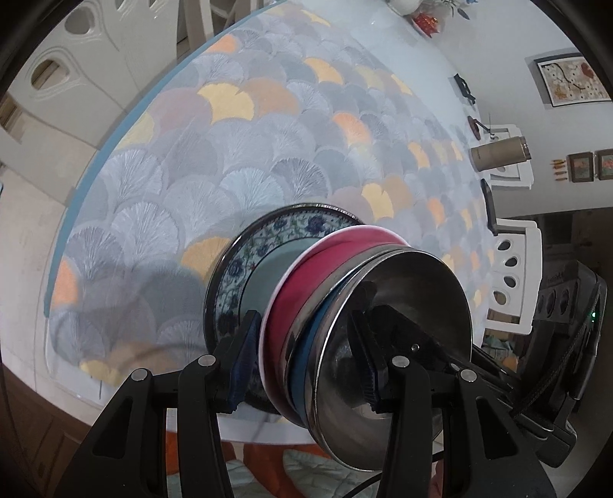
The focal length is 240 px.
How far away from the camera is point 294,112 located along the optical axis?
0.204 meters

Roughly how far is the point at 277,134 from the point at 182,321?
0.178 metres

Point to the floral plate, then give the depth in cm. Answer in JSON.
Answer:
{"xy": [264, 245], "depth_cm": 16.6}

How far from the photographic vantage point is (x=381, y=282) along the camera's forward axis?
0.153m

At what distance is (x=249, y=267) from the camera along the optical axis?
0.162m

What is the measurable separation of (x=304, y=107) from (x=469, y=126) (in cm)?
67.4

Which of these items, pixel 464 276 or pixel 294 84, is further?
pixel 464 276

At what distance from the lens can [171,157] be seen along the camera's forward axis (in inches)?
5.83

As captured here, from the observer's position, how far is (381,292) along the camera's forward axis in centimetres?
15.5

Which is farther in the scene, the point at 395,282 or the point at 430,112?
the point at 430,112

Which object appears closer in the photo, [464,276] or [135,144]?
[135,144]

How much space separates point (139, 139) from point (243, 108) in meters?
0.096

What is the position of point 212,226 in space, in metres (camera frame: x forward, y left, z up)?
(0.167, 0.068, 0.022)

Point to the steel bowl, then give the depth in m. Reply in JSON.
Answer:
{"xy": [425, 292], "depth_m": 0.149}

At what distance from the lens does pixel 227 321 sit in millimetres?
150

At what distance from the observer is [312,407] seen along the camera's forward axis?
0.287 feet

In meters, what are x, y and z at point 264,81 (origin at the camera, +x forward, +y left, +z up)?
(0.187, 0.039, 0.176)

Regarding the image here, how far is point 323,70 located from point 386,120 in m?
0.113

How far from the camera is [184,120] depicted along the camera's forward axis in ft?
0.495
